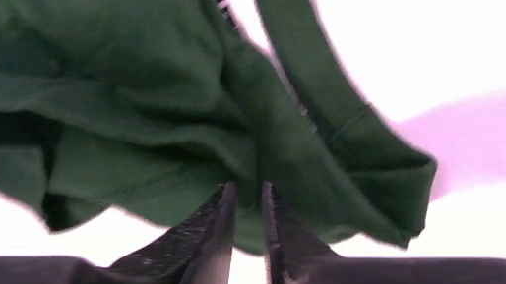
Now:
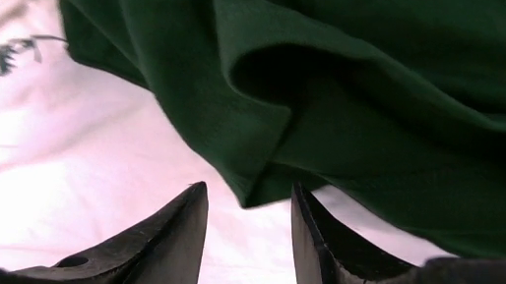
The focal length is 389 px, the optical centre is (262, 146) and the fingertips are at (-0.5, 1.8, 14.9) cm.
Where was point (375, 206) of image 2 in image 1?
[149, 214]
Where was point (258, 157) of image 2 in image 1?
[34, 192]
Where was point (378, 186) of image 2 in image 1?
[132, 196]
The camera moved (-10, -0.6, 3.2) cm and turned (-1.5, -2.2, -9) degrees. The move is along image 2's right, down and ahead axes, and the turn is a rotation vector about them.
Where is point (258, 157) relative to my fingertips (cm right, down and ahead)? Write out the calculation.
Same point in image 1: (34, 192)
Lens distortion: small
Without the rotation = (34, 192) rotated by (1.5, 2.2, 9) degrees = (50, 147)
Parallax in x = 50 - 258 = -208 px
Pixels from centre = 50 - 262 = -212 px
Depth = (focal length * move right - pixels from centre * move ahead) / parallax = (389 * (-10) - (-212) * 3.2) / (-208) = (-3890 - (-678.4)) / (-208) = -3211.6 / (-208) = 15.4 cm
Right of the camera = (x - centre x) * depth / focal length = (258 - 262) * 15.4 / 389 = -0.2 cm
Down from the camera = (y - centre y) * depth / focal length = (157 - 146) * 15.4 / 389 = 0.4 cm
From the fingertips = (right, down, depth) - fingertips = (-0.2, 0.4, 15.4) - (-0.5, 1.8, 14.9) = (0.3, -1.4, 0.5) cm
If I closed now, would that point be between the fingertips? maybe
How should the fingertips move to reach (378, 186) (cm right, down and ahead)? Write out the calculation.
Same point in image 1: (132, 196)
Lens distortion: small
Without the rotation = (132, 196) rotated by (1.5, 2.2, 9) degrees = (143, 166)
Parallax in x = 143 - 378 = -235 px
Pixels from centre = 143 - 262 = -119 px
Depth = (focal length * move right - pixels from centre * move ahead) / parallax = (389 * (-10) - (-119) * 3.2) / (-235) = (-3890 - (-380.8)) / (-235) = -3509.2 / (-235) = 14.9 cm
Right of the camera = (x - centre x) * depth / focal length = (378 - 262) * 14.9 / 389 = 4.4 cm
Down from the camera = (y - centre y) * depth / focal length = (186 - 146) * 14.9 / 389 = 1.5 cm
From the fingertips = (right, down, depth) - fingertips = (4.4, 1.5, 14.9) - (-0.5, 1.8, 14.9) = (4.9, -0.3, 0.0) cm
If I closed now, would that point be between the fingertips? no
